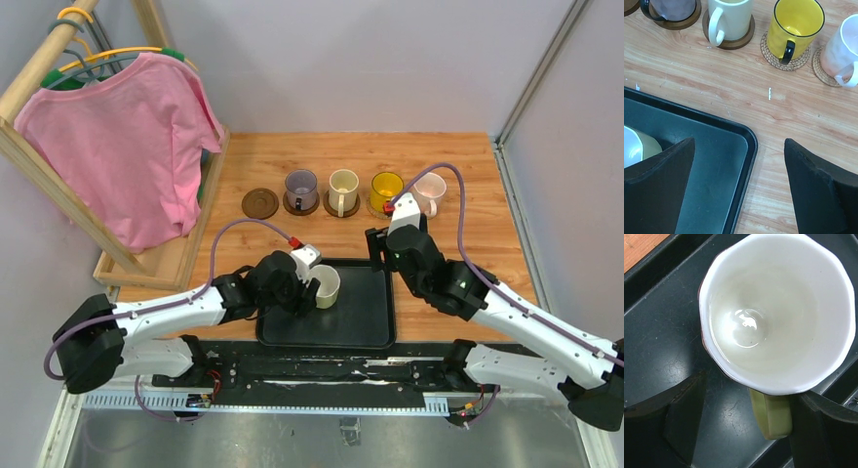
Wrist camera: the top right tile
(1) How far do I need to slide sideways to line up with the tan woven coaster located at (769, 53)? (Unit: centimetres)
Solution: Right by 5 centimetres.
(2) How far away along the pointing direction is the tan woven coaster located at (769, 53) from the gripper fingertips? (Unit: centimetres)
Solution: 28 centimetres.
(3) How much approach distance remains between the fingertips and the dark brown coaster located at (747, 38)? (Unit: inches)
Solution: 12 inches.
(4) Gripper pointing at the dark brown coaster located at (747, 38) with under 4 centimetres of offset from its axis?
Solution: No.
